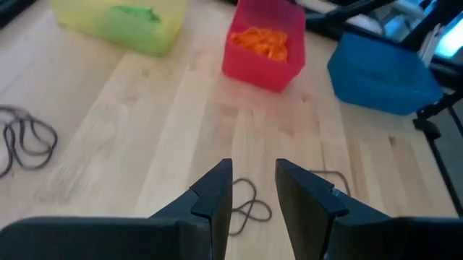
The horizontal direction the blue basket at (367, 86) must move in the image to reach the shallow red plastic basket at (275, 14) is left.
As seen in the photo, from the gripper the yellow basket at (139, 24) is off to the left.
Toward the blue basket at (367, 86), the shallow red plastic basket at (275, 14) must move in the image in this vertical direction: down.
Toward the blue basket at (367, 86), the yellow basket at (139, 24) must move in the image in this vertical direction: down.
